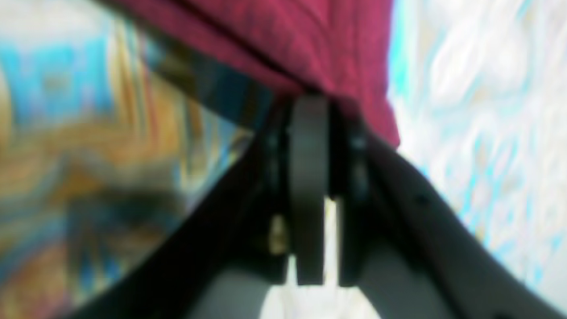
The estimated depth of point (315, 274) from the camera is 10 cm.
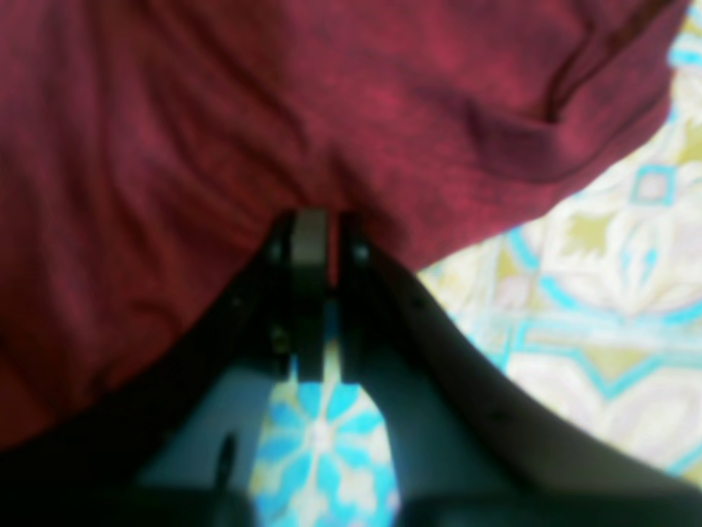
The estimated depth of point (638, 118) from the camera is 13 cm.
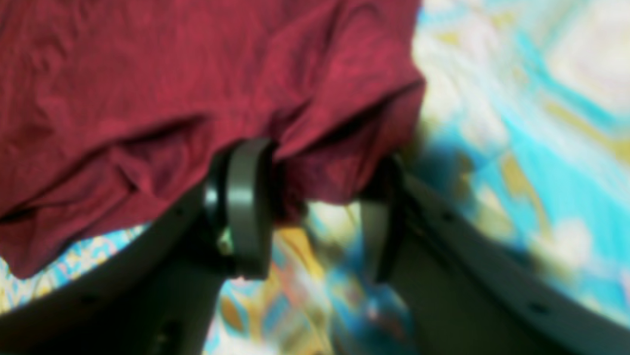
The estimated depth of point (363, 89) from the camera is 11 cm.
